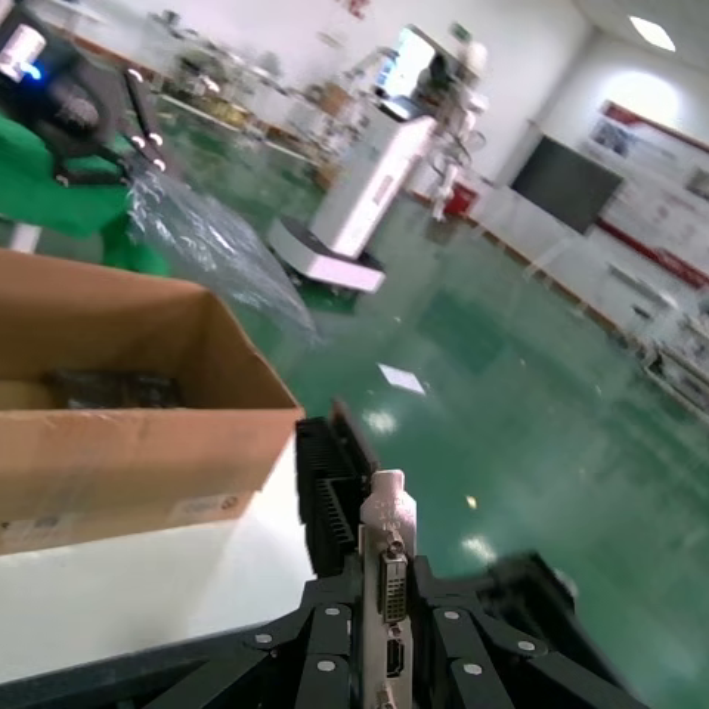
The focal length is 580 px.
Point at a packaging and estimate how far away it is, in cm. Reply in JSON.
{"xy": [12, 473], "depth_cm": 43.3}
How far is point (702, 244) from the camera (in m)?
6.406
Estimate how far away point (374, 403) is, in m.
2.723
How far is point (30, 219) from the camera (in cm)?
140.6
